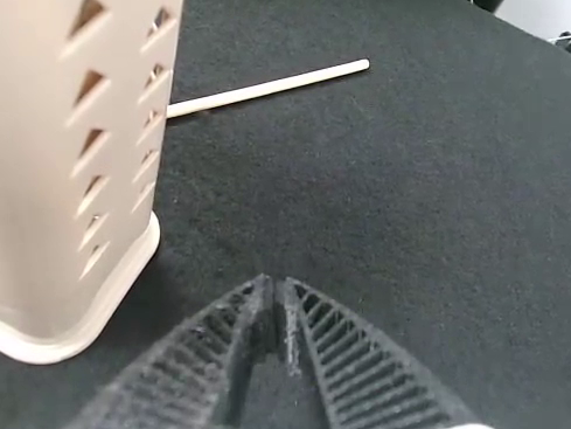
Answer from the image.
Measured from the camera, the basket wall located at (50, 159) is 0.105 meters away.
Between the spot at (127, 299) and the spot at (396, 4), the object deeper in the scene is the spot at (396, 4).
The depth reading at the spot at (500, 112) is 0.313 meters.
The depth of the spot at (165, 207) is 0.218 meters.
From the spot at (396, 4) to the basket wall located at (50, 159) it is 0.310 meters.
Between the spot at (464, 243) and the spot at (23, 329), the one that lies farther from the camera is the spot at (464, 243).
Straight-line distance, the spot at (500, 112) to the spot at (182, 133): 0.192 meters.
